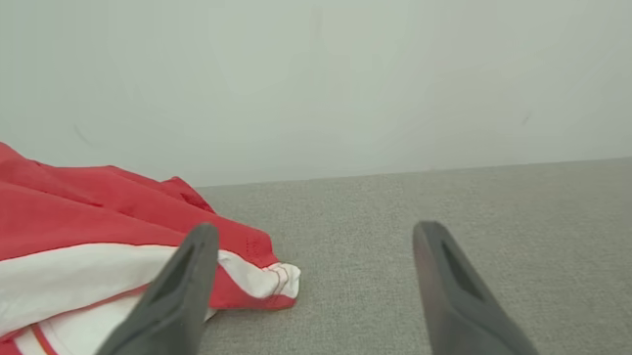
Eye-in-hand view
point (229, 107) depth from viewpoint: 62.2 cm
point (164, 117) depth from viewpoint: 62.7 cm
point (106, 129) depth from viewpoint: 63.1 cm
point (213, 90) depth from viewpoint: 61.5 cm
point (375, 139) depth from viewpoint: 64.1 cm
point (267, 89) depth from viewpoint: 61.5 cm
